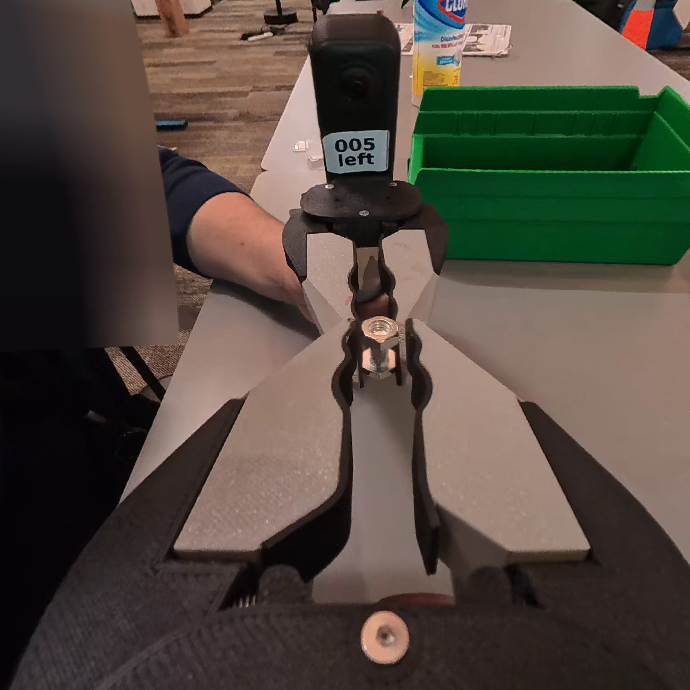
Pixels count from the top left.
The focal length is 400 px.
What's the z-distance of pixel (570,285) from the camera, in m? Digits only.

0.384

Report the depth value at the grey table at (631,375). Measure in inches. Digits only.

12.1

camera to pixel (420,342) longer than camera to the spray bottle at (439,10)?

No.

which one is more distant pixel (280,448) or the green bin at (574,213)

green bin at (574,213)

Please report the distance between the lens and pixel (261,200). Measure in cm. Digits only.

55.1

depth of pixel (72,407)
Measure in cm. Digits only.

33.9

